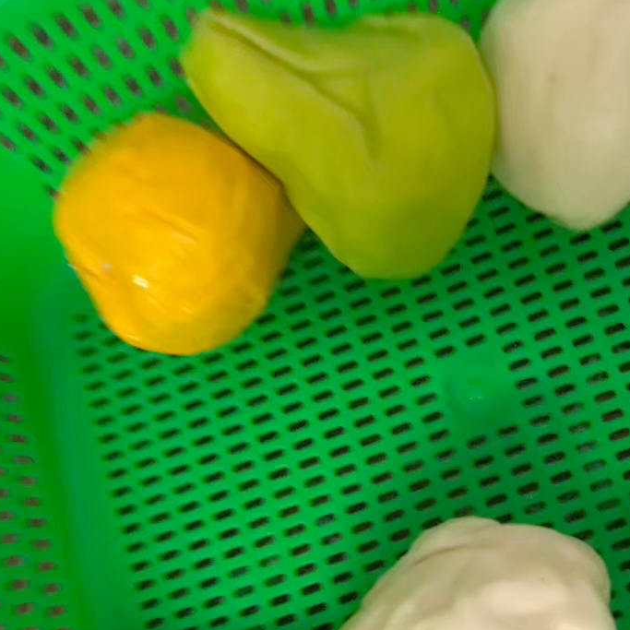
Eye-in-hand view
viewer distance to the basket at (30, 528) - 207 mm
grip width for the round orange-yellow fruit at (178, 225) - 66 mm
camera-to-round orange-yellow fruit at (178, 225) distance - 174 mm
